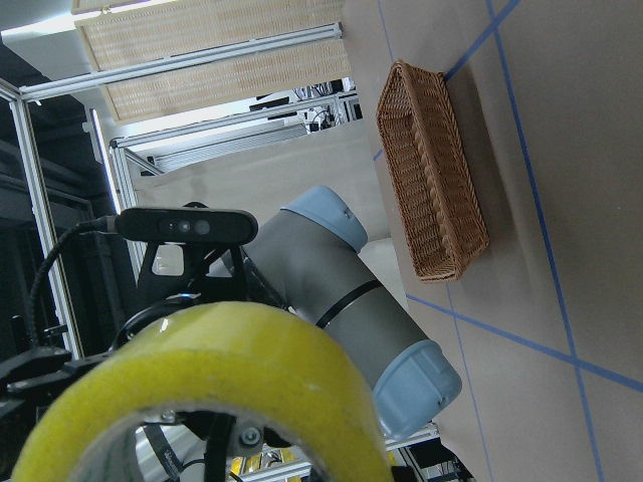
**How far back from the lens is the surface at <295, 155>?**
Close to 1.868 m.

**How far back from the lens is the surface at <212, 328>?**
Close to 0.106 m.

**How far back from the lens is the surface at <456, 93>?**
Close to 0.659 m.

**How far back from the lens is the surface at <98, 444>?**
Close to 0.101 m.

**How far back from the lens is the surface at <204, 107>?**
Close to 1.805 m.

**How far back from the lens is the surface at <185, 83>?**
Close to 1.738 m.

